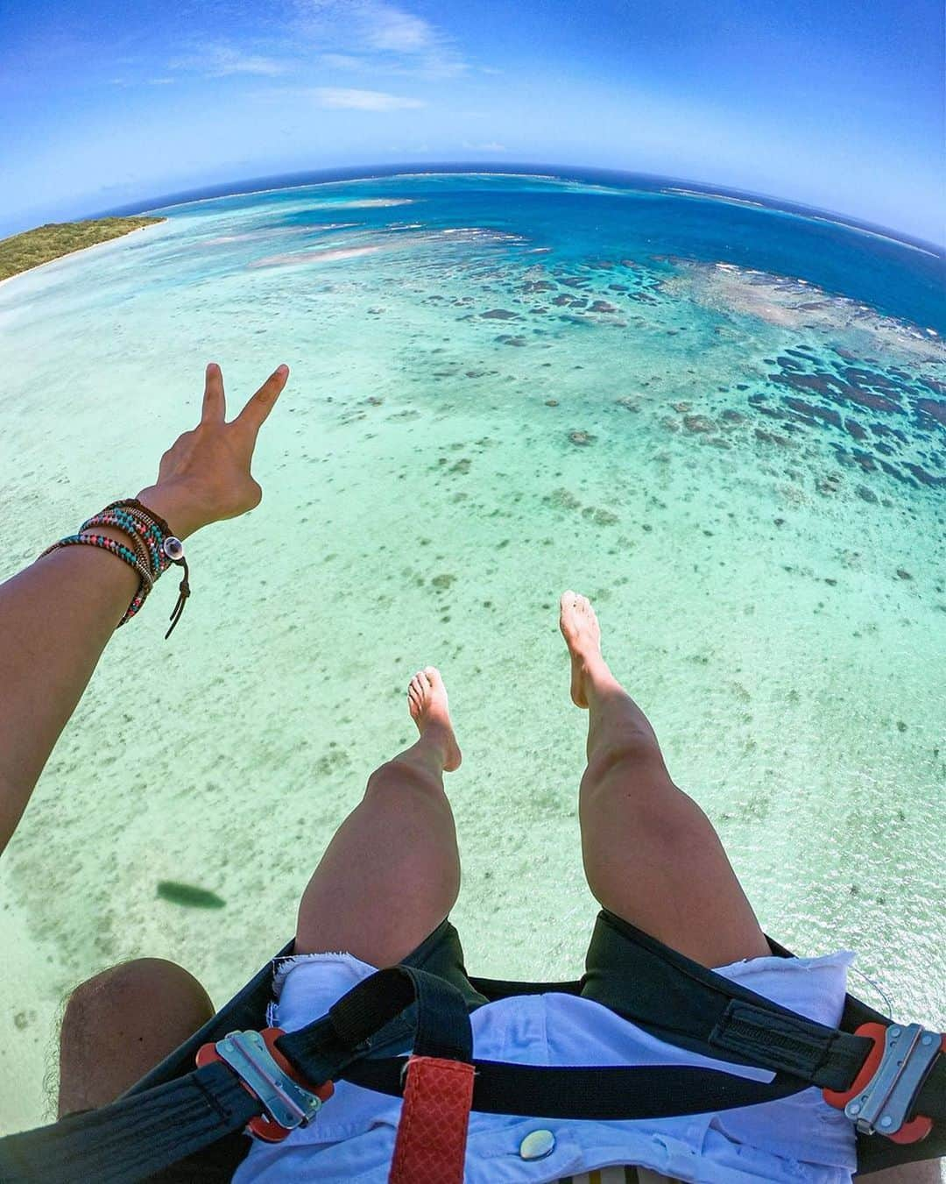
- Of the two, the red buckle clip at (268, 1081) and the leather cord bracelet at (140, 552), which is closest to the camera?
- the red buckle clip
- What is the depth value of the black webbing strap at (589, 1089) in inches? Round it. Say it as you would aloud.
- eighteen inches
